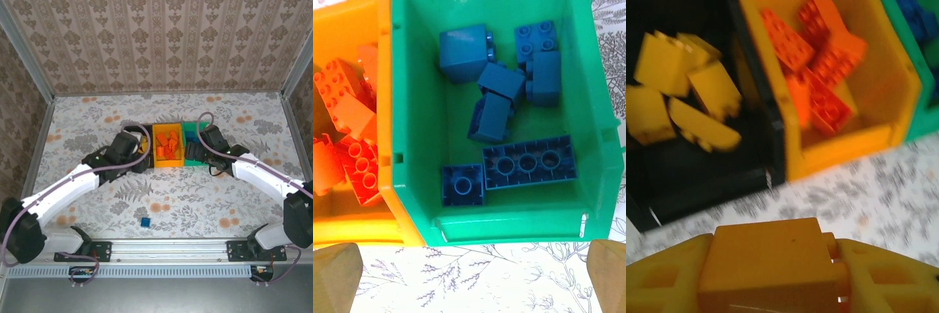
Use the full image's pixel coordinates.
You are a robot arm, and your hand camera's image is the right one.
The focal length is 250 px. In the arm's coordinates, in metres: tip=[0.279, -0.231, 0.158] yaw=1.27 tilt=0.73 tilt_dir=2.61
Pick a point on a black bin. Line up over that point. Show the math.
Black bin: at (691, 191)
Where the gripper would land: (775, 249)
Error right in the picture ≈ -0.042 m
Error up in the picture ≈ 0.032 m
Picture right, in the arm's axes = (cos(yaw), sin(yaw)) = (cos(1.27), sin(1.27)) = (0.296, 0.955)
Picture up, in the arm's axes = (-sin(yaw), cos(yaw)) = (-0.955, 0.296)
Move = error right * picture right + error up * picture up = -0.042 * (0.296, 0.955) + 0.032 * (-0.955, 0.296) = (-0.043, -0.031) m
Goal = tip + move = (0.279, -0.231) + (-0.043, -0.031) = (0.236, -0.262) m
Length of the move = sqrt((-0.043)^2 + (-0.031)^2) = 0.053 m
Lined up to begin with (within 0.02 m)? 0.053 >= 0.02, so no
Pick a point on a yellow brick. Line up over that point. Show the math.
Yellow brick: at (765, 250)
Where the gripper would land: (775, 249)
Error right in the picture ≈ -0.008 m
Error up in the picture ≈ 0.002 m
Picture right, in the arm's axes = (cos(yaw), sin(yaw)) = (cos(1.27), sin(1.27)) = (0.296, 0.955)
Picture up, in the arm's axes = (-sin(yaw), cos(yaw)) = (-0.955, 0.296)
Move = error right * picture right + error up * picture up = -0.008 * (0.296, 0.955) + 0.002 * (-0.955, 0.296) = (-0.004, -0.007) m
Goal = tip + move = (0.279, -0.231) + (-0.004, -0.007) = (0.275, -0.238) m
Length of the move = sqrt((-0.004)^2 + (-0.007)^2) = 0.008 m
Lined up to begin with (within 0.02 m)? 0.008 < 0.02, so yes
